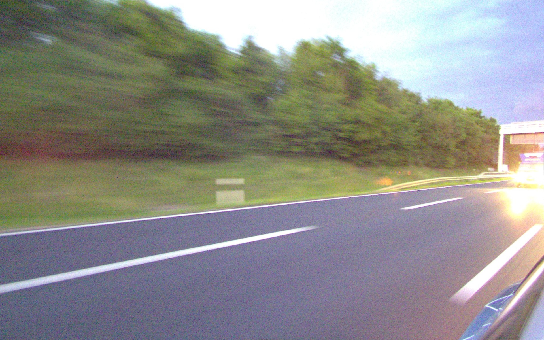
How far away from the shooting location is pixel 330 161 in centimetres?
2358

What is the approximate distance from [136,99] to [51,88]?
11.3 feet

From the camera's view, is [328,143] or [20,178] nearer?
[20,178]

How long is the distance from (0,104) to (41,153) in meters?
2.28

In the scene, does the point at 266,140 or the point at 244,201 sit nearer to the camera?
the point at 244,201

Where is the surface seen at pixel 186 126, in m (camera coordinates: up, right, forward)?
(2.08, -4.43, 15.16)

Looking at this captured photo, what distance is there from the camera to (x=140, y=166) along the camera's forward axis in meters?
13.4

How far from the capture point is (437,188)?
20.1m

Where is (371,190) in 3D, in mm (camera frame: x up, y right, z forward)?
(-1441, 6452, 17531)

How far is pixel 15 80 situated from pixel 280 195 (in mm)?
12578

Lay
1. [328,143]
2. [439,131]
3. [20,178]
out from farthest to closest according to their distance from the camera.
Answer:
[439,131]
[328,143]
[20,178]

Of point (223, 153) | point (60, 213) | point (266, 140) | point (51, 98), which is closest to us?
point (60, 213)

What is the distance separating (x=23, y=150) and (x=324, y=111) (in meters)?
18.2

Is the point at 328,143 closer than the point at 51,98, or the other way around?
the point at 51,98

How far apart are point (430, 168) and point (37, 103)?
127 ft

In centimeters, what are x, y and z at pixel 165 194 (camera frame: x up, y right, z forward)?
(-116, -455, 1241)

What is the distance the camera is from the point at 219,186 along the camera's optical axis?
14198mm

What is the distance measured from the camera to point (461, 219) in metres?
8.23

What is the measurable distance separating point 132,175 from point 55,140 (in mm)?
3604

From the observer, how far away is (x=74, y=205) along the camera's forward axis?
976 cm

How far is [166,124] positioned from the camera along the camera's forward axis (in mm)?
14561

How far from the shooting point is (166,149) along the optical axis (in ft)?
47.6

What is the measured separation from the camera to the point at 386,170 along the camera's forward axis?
2704 cm
